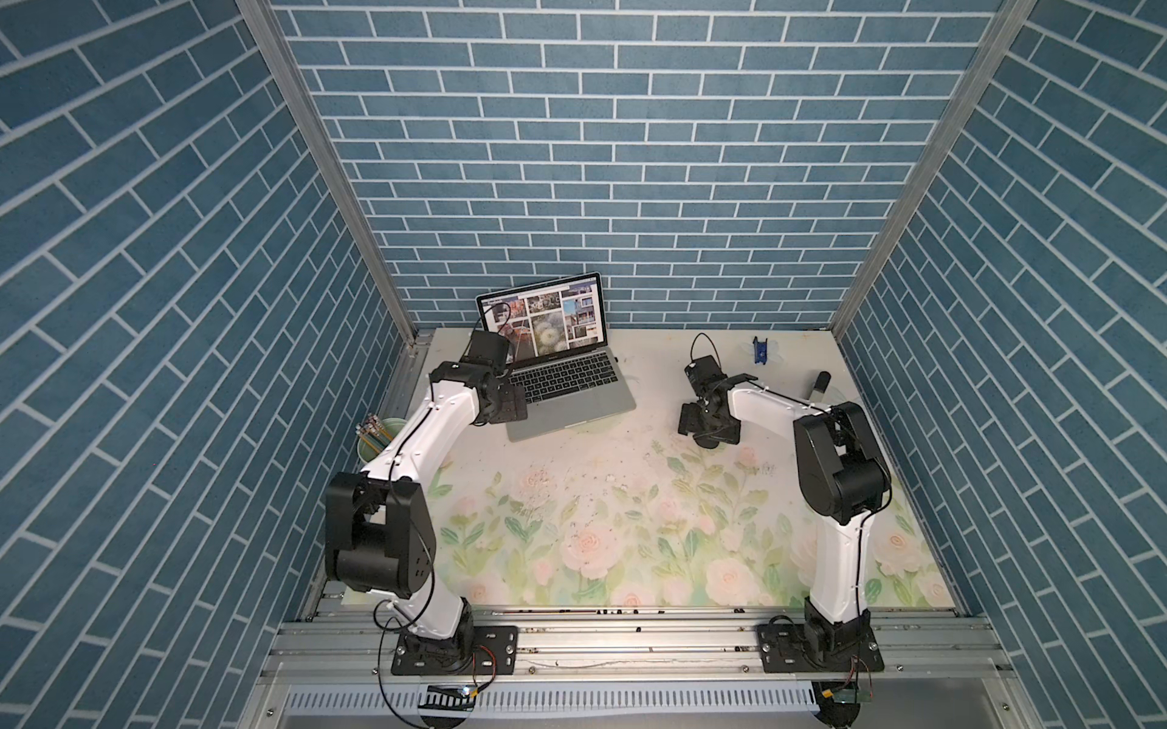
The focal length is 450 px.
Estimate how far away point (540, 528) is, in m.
0.89
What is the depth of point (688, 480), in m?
0.95
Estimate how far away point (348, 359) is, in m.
0.98
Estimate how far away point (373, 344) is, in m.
1.09
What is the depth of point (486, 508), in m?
0.92
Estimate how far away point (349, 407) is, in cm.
97.9
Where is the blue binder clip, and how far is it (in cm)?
(761, 348), 117.4 cm
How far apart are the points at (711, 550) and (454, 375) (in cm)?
58.9
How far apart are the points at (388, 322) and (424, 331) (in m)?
0.10
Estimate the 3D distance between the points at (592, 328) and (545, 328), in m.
0.12
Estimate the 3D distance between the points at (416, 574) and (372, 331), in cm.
78.6
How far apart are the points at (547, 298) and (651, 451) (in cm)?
43.7
